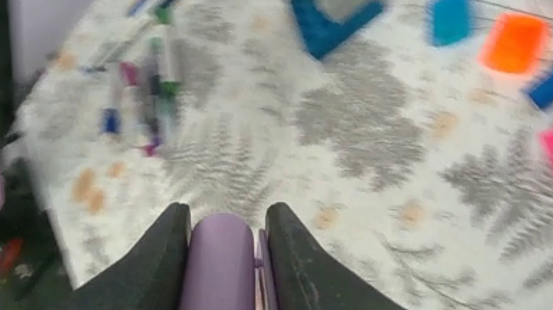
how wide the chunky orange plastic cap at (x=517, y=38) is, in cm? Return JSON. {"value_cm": 3.0}
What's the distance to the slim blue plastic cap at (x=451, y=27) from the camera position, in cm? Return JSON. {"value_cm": 38.1}
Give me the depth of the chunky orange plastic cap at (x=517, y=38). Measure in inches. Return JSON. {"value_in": 13.7}
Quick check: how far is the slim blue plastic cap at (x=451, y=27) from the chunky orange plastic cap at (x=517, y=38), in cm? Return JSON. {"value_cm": 4.5}
